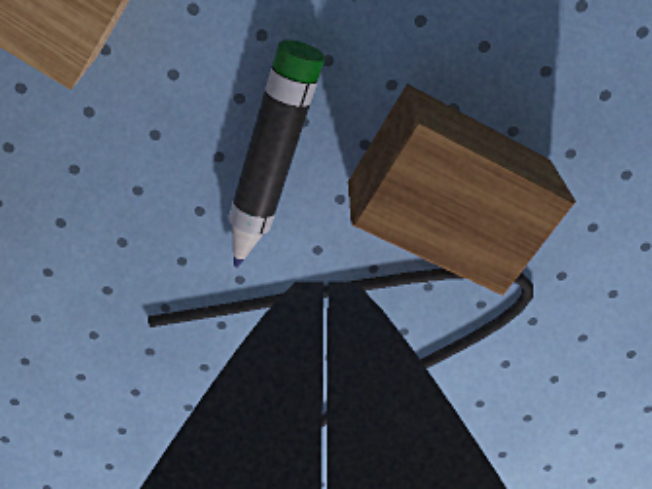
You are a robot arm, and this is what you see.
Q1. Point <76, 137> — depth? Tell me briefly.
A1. 33.3 centimetres.

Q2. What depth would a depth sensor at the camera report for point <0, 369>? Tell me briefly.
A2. Somewhere near 39.5 centimetres.

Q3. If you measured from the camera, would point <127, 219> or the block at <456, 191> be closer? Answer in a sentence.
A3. The block at <456, 191> is closer.

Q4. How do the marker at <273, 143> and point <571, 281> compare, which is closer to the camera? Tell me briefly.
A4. the marker at <273, 143>

